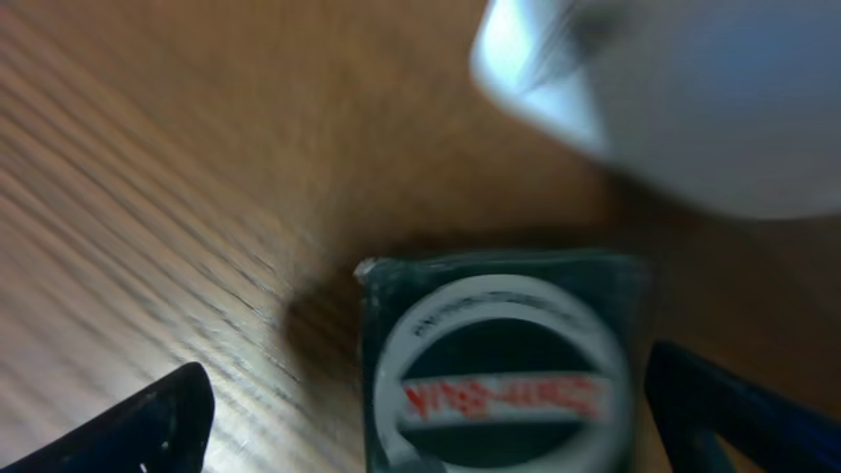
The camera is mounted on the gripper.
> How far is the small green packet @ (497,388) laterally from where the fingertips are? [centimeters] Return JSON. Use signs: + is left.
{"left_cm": -1.7}
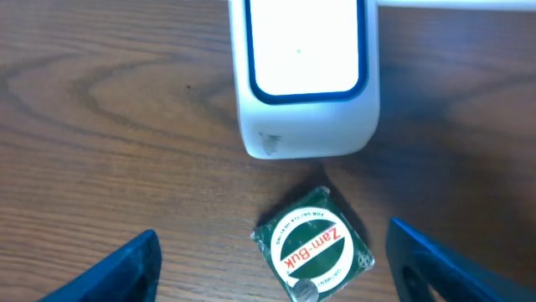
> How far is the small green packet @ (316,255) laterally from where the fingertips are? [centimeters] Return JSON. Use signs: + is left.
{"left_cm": -3.4}
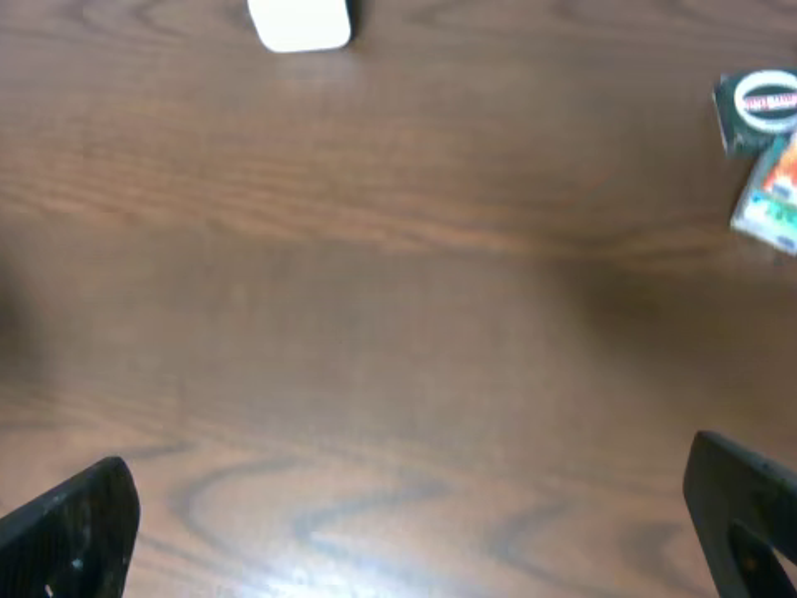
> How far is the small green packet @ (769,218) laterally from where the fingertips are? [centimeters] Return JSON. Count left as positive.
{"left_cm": -26.8}
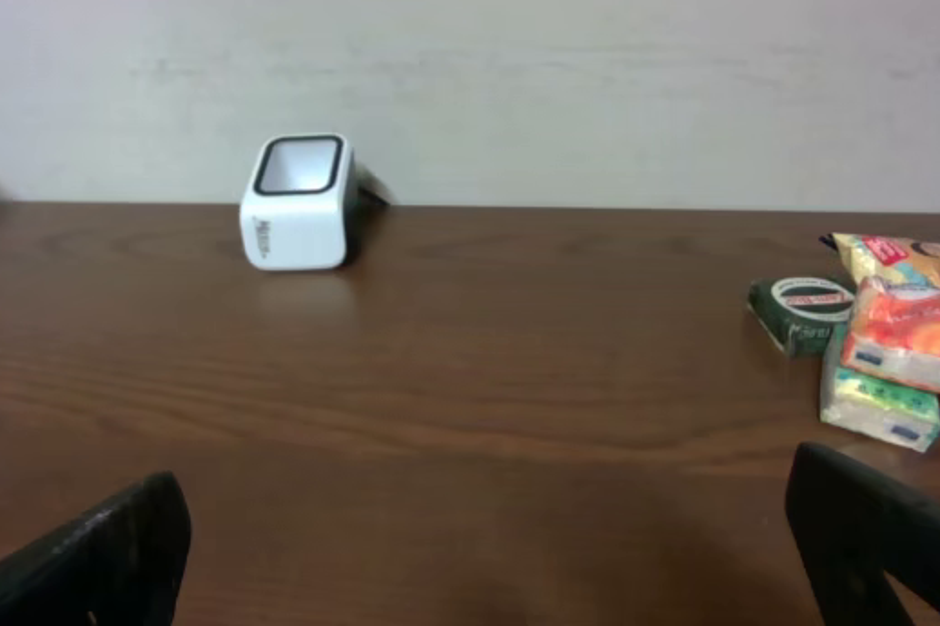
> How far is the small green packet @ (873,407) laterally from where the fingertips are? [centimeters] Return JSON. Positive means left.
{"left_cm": -21.5}
